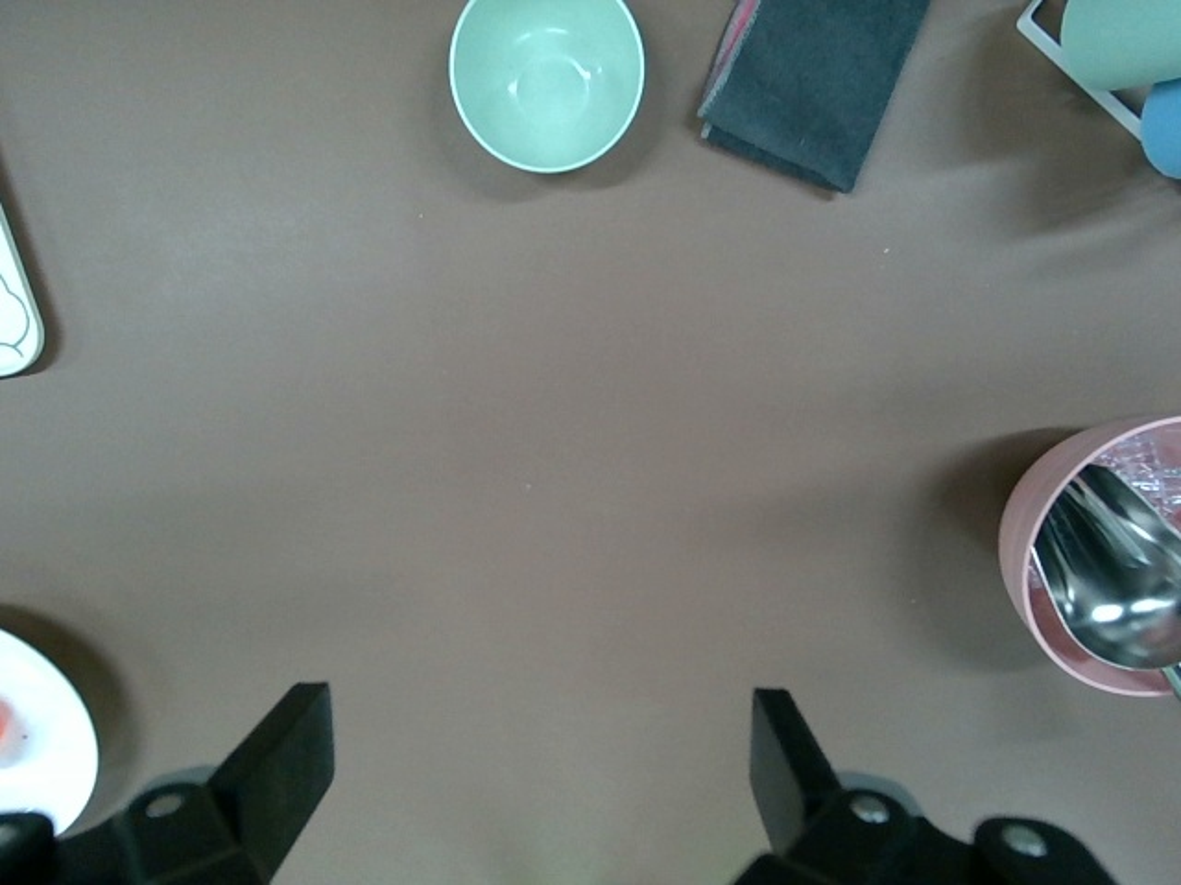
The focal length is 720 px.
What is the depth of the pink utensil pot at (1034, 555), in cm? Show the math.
Physical size ≈ 17.8 cm
Edge pixels: (1089, 430), (1089, 684)
Size in pixels = 684 − 430 = 254 px
Distance from the camera = focal length × physical size ÷ size in pixels = 720 × 17.8 ÷ 254 = 50.5 cm
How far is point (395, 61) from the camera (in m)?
0.48
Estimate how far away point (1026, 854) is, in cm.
9.2
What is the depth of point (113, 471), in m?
0.55
